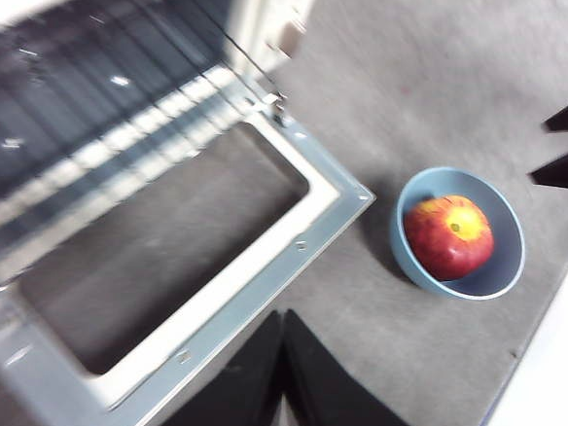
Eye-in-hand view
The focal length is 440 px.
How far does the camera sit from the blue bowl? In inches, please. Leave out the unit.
15.0

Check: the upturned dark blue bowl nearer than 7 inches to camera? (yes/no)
Not in view.

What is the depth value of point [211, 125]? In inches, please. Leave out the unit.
14.8

